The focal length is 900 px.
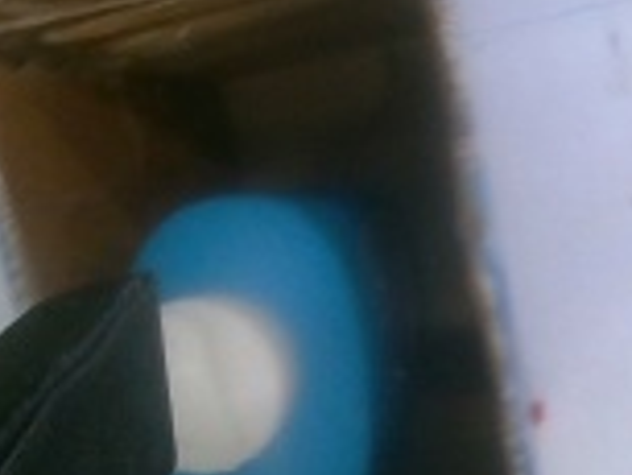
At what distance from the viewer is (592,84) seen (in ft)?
1.094

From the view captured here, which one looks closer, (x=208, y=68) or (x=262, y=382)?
(x=262, y=382)

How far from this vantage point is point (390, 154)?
1.133 ft

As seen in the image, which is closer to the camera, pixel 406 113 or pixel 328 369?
pixel 328 369

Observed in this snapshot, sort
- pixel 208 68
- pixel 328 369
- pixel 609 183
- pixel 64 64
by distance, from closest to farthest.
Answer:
pixel 328 369 → pixel 64 64 → pixel 208 68 → pixel 609 183

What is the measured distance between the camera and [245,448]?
167mm

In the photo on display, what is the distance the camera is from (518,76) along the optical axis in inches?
13.30

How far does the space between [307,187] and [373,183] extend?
2.6 centimetres

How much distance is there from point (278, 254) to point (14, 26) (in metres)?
0.078

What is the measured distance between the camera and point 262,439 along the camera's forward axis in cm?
16.8

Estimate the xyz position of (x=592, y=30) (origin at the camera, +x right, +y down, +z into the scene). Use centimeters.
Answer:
(10.5, -7.9, 33.2)

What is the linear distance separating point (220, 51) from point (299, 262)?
0.116 meters

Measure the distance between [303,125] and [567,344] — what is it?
13.4 cm

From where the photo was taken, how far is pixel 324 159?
351mm

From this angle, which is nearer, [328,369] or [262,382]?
[262,382]

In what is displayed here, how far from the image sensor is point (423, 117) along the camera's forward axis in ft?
1.121

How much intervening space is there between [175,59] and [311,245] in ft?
0.363

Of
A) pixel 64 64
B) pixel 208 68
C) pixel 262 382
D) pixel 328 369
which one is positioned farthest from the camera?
pixel 208 68

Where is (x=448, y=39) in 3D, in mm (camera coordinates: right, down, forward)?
(27, -40, 179)

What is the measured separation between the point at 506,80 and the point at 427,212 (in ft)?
0.194

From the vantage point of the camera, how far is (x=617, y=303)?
1.110 feet

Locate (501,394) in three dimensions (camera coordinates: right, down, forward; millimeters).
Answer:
(40, 33, 186)

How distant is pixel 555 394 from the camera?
34.5 centimetres
